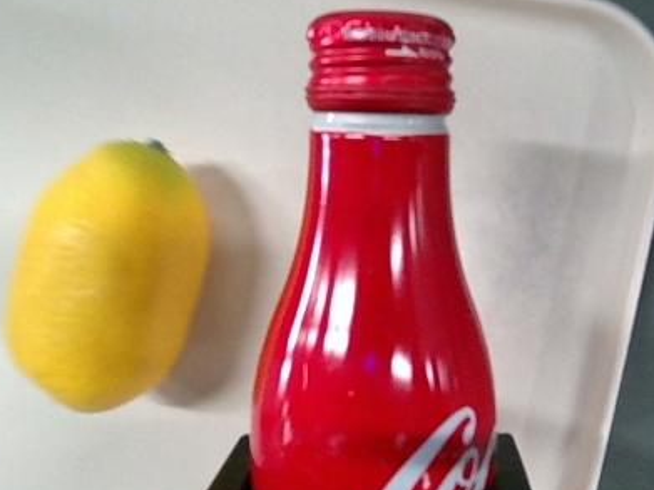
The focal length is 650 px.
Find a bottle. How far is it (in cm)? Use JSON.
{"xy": [373, 395], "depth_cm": 10.6}
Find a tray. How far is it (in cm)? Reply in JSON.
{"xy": [35, 34], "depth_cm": 22.6}
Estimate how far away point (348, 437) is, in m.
0.11
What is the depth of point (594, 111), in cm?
21.0
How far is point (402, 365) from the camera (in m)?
0.11
